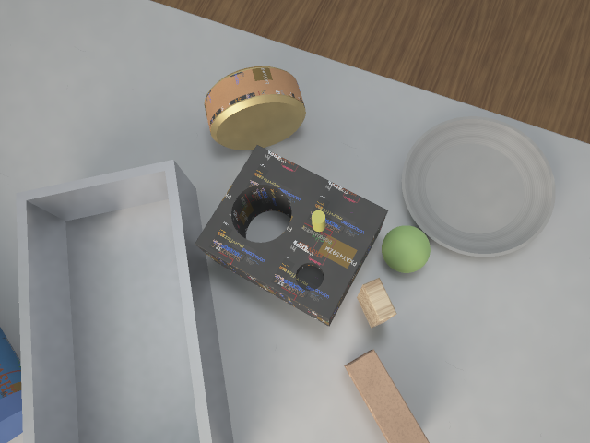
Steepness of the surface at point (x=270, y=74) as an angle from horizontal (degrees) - 28°
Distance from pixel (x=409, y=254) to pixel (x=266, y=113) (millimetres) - 163 millimeters
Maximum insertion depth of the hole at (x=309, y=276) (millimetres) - 12 millimeters
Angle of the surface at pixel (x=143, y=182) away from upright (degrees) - 0°
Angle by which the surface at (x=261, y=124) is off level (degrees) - 90°
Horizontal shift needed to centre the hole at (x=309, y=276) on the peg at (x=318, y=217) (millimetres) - 39 millimeters
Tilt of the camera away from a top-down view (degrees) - 17°
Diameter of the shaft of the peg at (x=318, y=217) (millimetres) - 10 millimeters
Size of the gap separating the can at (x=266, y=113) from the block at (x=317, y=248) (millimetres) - 27 millimeters
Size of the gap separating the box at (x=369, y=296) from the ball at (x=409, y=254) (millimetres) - 23 millimeters
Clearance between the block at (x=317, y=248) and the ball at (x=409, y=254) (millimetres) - 6 millimeters
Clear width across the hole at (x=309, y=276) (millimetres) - 21 millimeters
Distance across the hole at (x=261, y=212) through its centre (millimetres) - 47 millimeters
